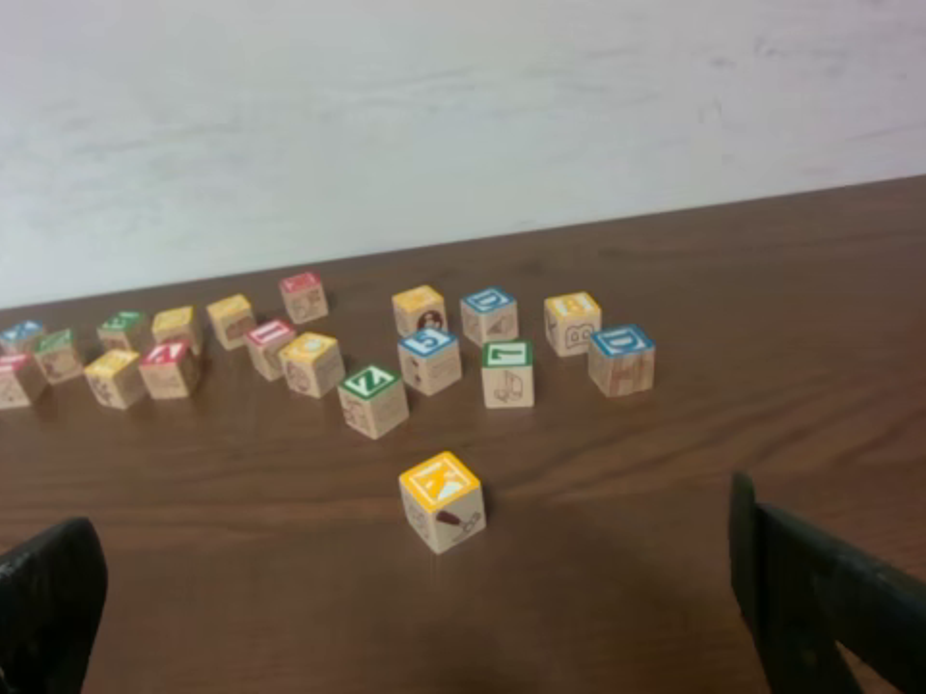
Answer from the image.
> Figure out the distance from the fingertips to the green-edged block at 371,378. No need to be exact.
Roughly 29cm
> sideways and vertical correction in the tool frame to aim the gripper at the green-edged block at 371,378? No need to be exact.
2cm to the left and 11cm down
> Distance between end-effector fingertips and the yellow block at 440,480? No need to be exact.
Roughly 21cm
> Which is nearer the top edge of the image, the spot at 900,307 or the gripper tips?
The spot at 900,307
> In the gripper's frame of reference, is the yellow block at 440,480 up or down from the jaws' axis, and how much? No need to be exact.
11cm down
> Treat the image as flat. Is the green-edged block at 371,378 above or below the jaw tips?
Above
